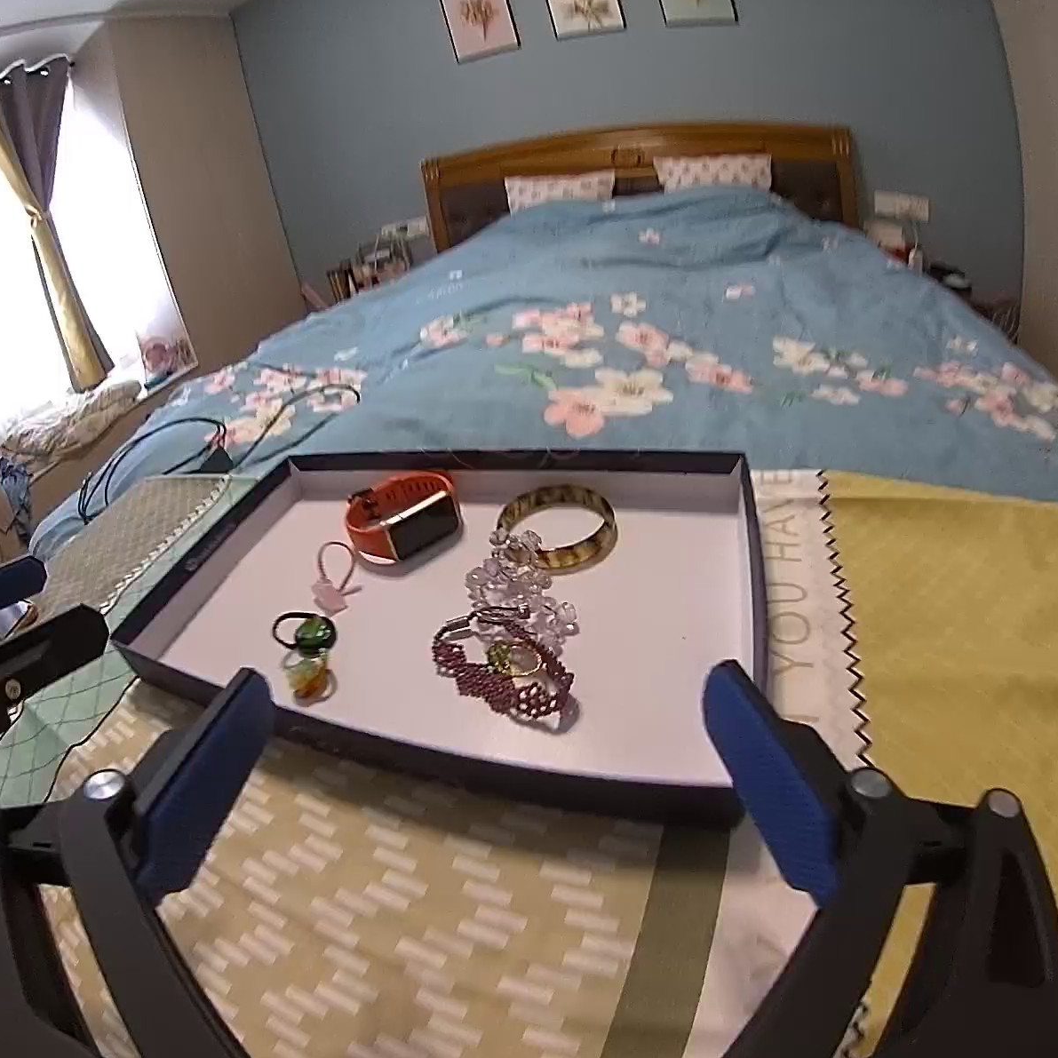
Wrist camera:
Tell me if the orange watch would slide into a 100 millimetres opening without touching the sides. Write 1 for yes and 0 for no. 1
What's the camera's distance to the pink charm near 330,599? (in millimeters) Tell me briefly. The pink charm near 330,599 sits about 273 millimetres away.
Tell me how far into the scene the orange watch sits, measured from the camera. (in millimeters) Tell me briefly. Close to 285 millimetres.
